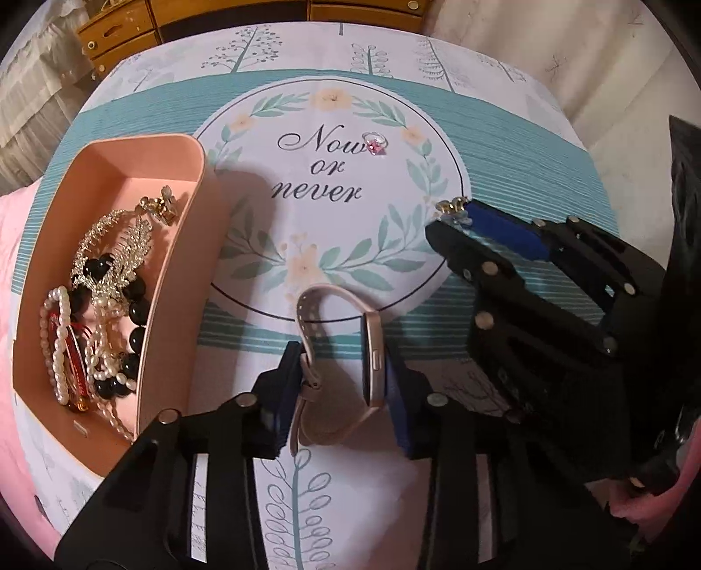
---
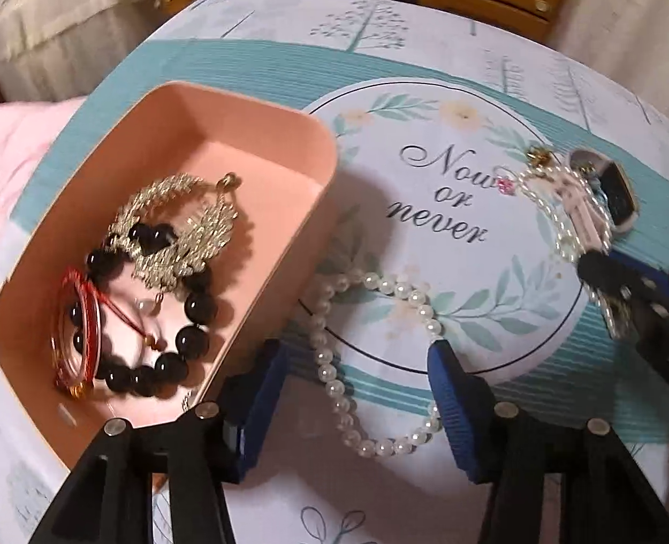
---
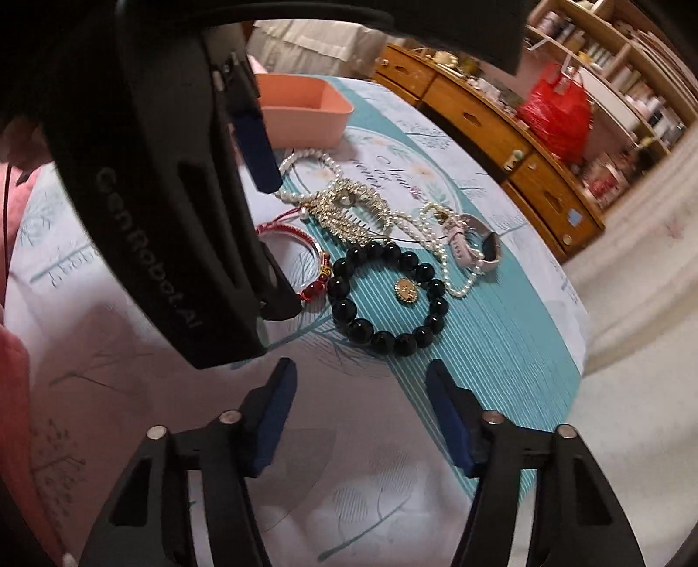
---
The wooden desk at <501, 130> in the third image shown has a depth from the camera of 29.7 inches.
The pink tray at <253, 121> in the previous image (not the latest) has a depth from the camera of 6.2 inches.
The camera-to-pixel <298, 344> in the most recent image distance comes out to 6.4 inches.
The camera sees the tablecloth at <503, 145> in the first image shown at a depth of 7.7 inches.
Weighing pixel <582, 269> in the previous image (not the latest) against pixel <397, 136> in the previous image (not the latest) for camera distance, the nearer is pixel <582, 269> in the previous image (not the latest).
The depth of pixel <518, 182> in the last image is 31.3 inches.
